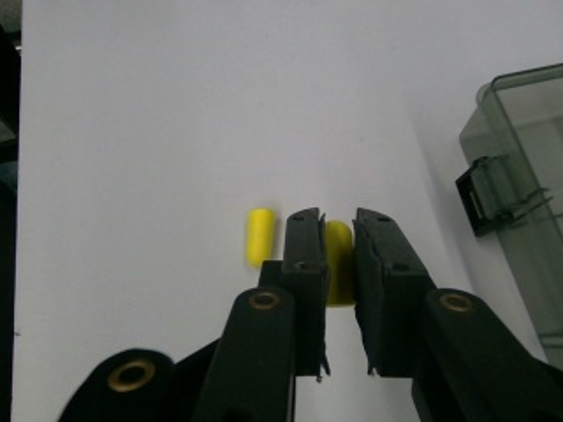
(1) Where along the depth axis is the small yellow cylinder at column 336, row 264, counting from the camera (centimeters)? Round it. Just the number.
Solution: 8
(2) Where along the depth axis is the point at column 449, row 115, counting from the camera (centimeters)? Round it. Just the number.
Solution: 19
(3) Where along the depth axis is the point at column 391, row 194, counting from the camera (centimeters)? Round it. Just the number.
Solution: 18
(4) Where along the depth axis is the point at column 266, row 57, counting from the camera (centimeters)? Round it. Just the number.
Solution: 21
(5) Where along the depth axis is the point at column 29, row 357, counting from the camera (centimeters)? Round it. Just the number.
Solution: 17
